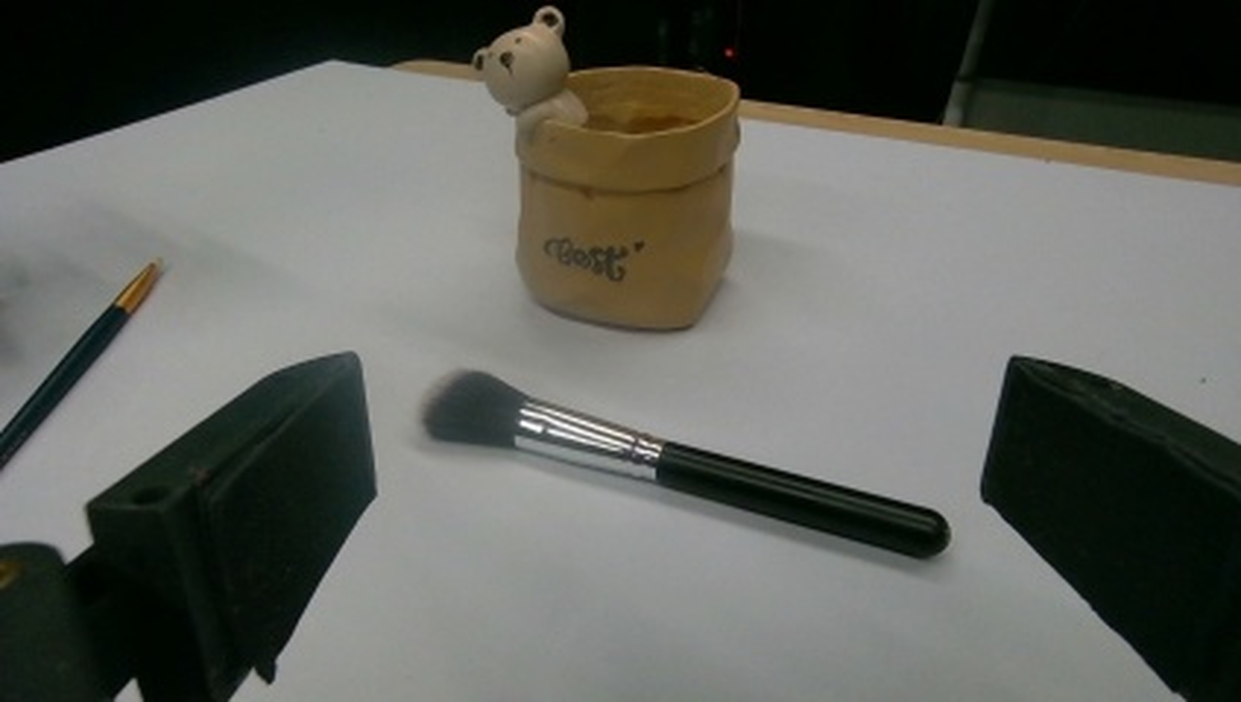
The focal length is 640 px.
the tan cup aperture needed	72 millimetres
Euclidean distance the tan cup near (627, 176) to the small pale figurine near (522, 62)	46 millimetres
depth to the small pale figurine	192 millimetres
